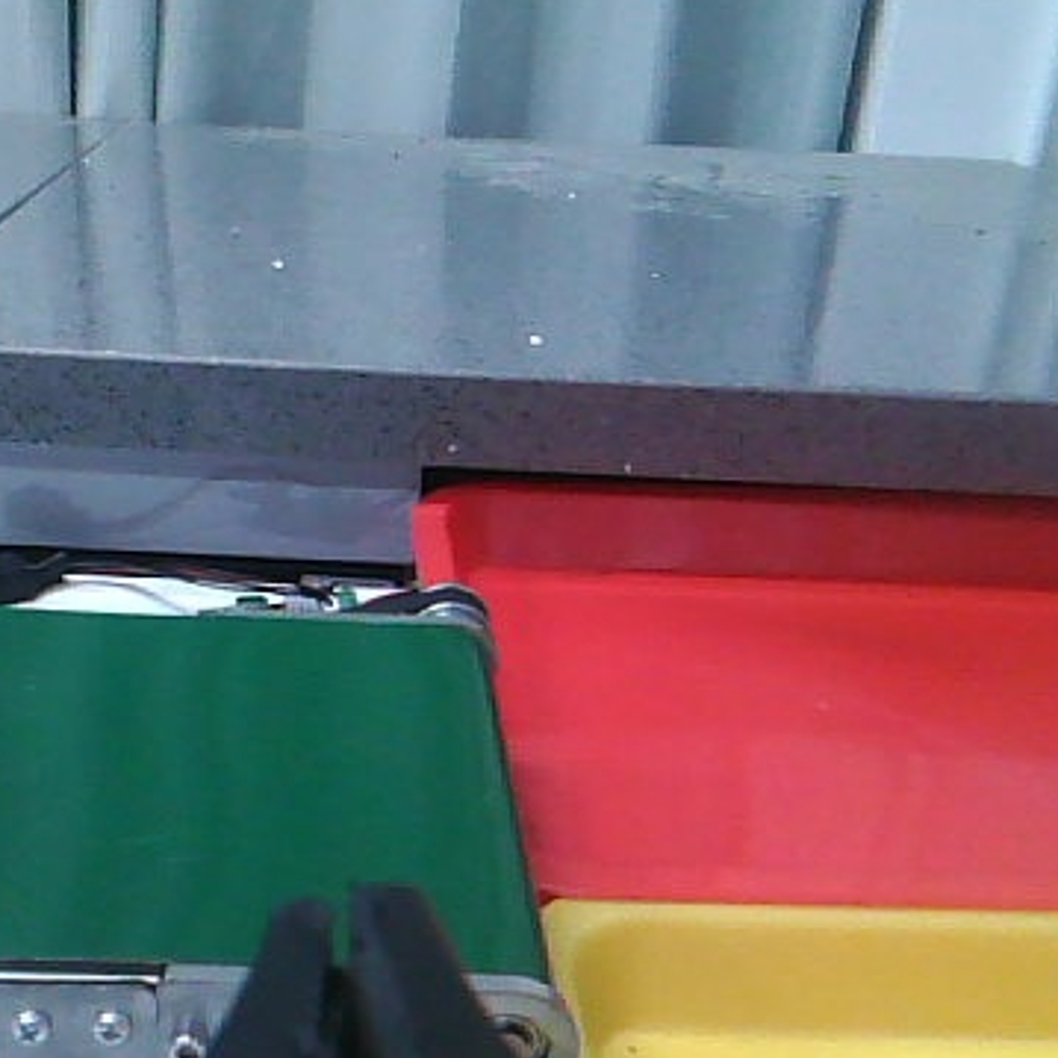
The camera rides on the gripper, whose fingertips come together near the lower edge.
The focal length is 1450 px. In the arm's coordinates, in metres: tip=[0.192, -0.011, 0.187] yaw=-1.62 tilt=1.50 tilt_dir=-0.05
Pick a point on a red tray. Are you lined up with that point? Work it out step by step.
Red tray: at (873, 720)
Spot straight below the gripper: below the picture
Gap right in the picture ≈ 0.181 m
Gap up in the picture ≈ 0.344 m
Picture right, in the arm's axes = (cos(yaw), sin(yaw)) = (cos(-1.62), sin(-1.62)) = (-0.049, -0.999)
Picture up, in the arm's axes = (-sin(yaw), cos(yaw)) = (0.999, -0.049)
Move = gap right × picture right + gap up × picture up = 0.181 × (-0.049, -0.999) + 0.344 × (0.999, -0.049) = (0.335, -0.198) m
Goal = tip + move = (0.192, -0.011) + (0.335, -0.198) = (0.527, -0.209) m
Length of the move = √(0.335² + (-0.198)²) = 0.389 m
Lined up (within 0.02 m)? 0.389 ≥ 0.02, so no
